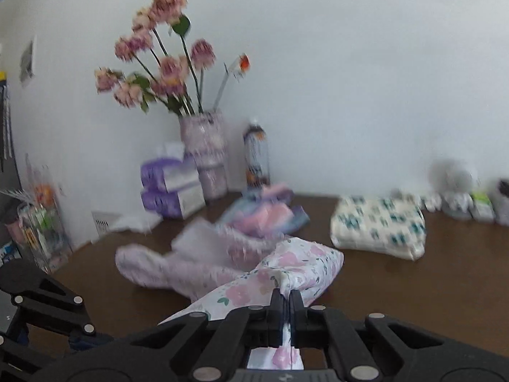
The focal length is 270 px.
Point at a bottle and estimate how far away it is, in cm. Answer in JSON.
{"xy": [255, 138], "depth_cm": 65.0}
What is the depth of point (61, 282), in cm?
38.9
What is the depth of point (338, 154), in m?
0.667
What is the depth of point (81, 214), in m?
1.257
